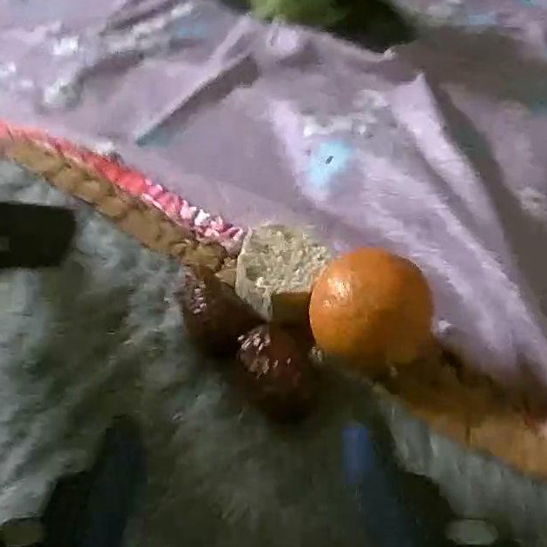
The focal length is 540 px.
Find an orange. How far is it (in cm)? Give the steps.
Pixel: (371, 306)
Opposite edges: (308, 308), (433, 308)
Size in pixels = 433 - 308 = 125 px
Real size ≈ 3.4 cm
Distance from the camera = focal length · real size / size in pixels = 540 · 3.4 / 125 = 14.7 cm
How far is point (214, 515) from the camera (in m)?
0.134
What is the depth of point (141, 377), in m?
0.162
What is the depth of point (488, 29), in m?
0.336
